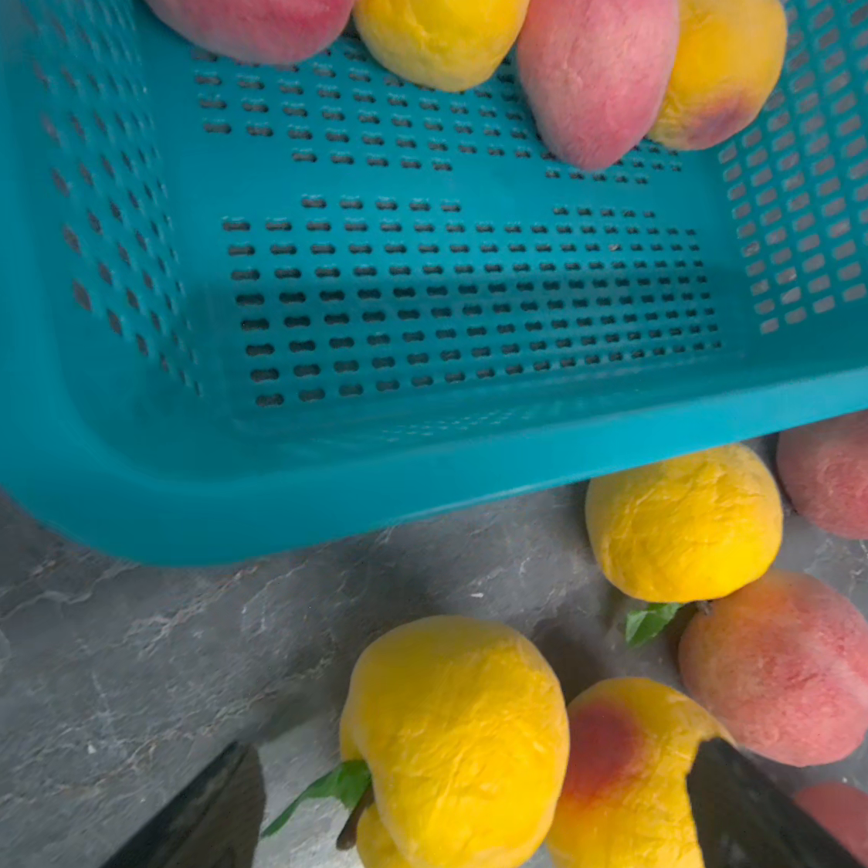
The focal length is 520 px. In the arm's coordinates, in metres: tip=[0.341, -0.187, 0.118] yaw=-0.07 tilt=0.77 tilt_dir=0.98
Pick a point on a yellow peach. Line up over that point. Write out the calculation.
Yellow peach: pixel (453, 746)
Going straight down, the gripper lands at: (392, 698)
Error right in the image ~ 0.013 m
Error up in the image ~ -0.009 m
Image right, in the arm's axes = (cos(yaw), sin(yaw)) = (cos(-0.07), sin(-0.07)) = (0.998, -0.070)
Image up, in the arm's axes = (-sin(yaw), cos(yaw)) = (0.070, 0.998)
Move = error right * image right + error up * image up = 0.013 * (0.998, -0.070) + (-0.009) * (0.070, 0.998) = (0.012, -0.010) m
Goal = tip + move = (0.341, -0.187) + (0.012, -0.010) = (0.353, -0.197) m
Distance to move = sqrt(0.012**2 + (-0.010)**2) = 0.016 m
Lined up to begin with (within 0.02 m)? 0.016 < 0.02, so yes
